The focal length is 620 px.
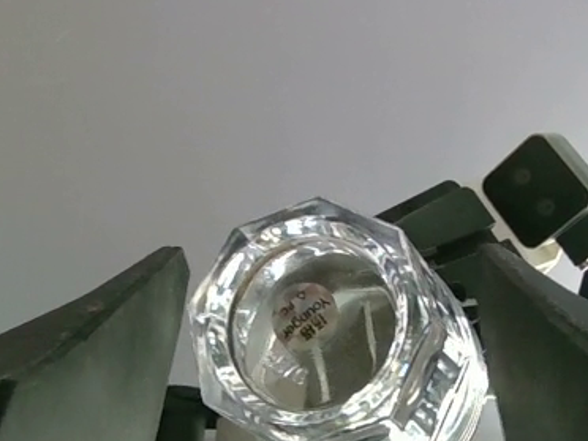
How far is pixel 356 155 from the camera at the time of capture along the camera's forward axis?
800 mm

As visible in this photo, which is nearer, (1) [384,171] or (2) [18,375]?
(2) [18,375]

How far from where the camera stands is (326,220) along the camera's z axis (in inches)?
5.36

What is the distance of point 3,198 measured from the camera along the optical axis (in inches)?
29.70

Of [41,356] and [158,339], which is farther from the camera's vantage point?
[158,339]

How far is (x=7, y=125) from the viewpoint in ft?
2.392

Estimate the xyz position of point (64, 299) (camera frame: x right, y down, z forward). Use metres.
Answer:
(-0.292, 0.099, 0.804)

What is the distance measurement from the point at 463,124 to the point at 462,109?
2.0 cm

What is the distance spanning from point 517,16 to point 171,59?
1.468 feet

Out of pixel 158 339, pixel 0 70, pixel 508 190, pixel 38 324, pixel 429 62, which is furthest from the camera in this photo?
pixel 429 62

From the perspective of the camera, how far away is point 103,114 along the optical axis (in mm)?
741

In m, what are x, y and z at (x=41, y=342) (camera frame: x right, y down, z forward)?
(-0.036, 0.017, 0.090)

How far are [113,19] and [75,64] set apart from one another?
68 millimetres

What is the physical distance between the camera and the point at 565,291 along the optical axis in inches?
4.17

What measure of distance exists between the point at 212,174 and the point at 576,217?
56.8 centimetres

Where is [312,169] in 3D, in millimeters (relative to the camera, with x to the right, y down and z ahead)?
(23, -67, 798)

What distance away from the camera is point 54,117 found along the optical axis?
0.734m

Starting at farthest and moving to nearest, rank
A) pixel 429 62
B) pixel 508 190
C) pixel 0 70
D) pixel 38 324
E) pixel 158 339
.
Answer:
pixel 429 62
pixel 0 70
pixel 508 190
pixel 158 339
pixel 38 324

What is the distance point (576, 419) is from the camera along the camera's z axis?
84 millimetres

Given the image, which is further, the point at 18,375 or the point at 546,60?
the point at 546,60

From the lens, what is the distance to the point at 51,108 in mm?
730

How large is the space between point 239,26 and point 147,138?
176 millimetres

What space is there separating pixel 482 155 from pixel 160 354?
2.492 feet
